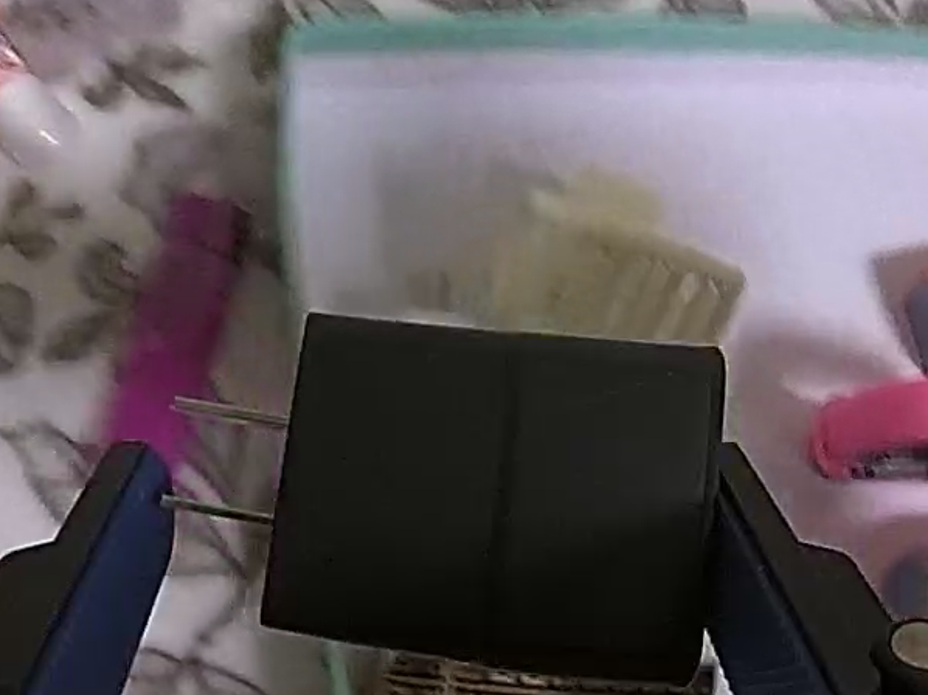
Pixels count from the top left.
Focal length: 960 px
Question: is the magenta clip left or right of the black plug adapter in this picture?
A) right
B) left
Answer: B) left

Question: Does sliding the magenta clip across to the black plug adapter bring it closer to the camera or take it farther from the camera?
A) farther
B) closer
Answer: B) closer

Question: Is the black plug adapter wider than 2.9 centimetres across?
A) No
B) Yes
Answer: B) Yes

